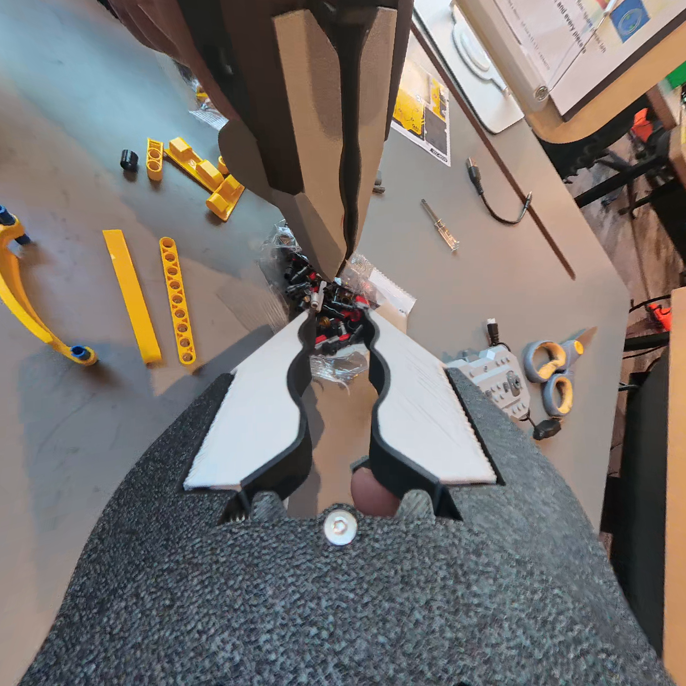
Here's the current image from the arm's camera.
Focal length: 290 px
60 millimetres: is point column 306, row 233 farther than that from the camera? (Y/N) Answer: Y
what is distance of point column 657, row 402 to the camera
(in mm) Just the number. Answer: 402
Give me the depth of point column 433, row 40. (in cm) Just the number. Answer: 37.7
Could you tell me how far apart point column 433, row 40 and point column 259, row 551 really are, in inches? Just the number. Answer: 22.0
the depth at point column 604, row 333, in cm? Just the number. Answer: 44.5
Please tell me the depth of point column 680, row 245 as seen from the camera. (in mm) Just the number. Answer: 1267
